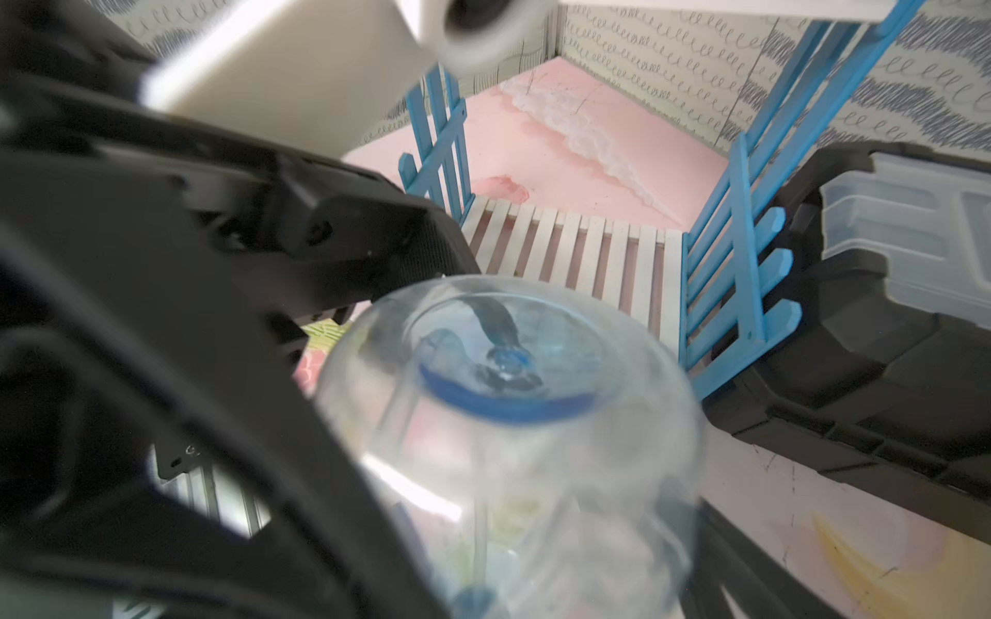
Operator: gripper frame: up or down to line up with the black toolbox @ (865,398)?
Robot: Down
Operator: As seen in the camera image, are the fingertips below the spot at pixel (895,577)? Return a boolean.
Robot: False
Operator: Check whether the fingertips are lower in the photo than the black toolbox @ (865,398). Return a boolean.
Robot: True
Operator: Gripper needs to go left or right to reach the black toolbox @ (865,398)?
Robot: Right
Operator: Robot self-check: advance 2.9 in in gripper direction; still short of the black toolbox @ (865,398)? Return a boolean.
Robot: True
